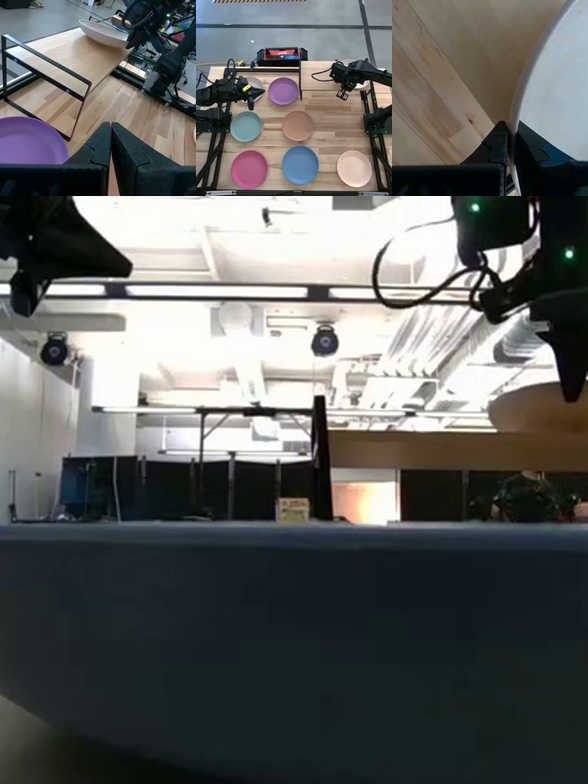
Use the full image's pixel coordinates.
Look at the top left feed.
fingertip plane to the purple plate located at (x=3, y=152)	19 centimeters
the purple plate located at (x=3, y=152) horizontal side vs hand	Left
